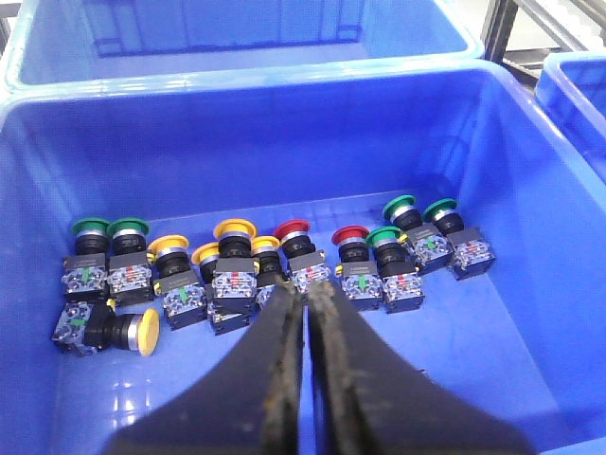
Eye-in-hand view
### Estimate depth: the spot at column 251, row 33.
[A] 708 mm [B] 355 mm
[A]

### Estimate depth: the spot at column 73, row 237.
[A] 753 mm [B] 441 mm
[B]

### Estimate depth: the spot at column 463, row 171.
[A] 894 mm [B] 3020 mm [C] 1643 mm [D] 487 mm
[D]

